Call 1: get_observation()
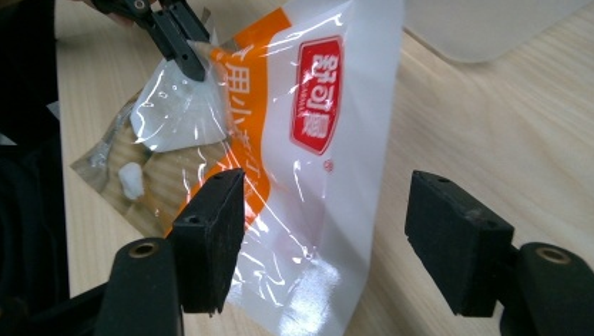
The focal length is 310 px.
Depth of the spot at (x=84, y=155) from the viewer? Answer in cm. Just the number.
23.0
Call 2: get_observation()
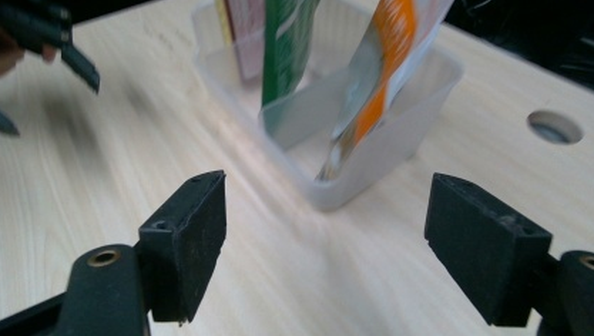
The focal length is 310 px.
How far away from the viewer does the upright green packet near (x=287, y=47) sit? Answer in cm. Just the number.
24.8
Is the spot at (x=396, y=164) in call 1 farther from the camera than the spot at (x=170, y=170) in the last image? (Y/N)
N.
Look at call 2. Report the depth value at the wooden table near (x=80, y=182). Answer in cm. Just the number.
29.1
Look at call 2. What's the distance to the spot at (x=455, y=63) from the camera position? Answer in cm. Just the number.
22.9
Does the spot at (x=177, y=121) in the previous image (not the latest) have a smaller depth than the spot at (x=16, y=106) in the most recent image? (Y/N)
Y.
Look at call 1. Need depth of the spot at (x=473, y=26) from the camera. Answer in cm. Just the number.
19.4
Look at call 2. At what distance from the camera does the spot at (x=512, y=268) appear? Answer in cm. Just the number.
6.7
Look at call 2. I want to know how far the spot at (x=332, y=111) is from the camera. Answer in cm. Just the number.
31.0
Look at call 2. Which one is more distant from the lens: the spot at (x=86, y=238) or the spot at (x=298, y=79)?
spot at (x=298, y=79)
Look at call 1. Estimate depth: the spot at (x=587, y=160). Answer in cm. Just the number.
13.9
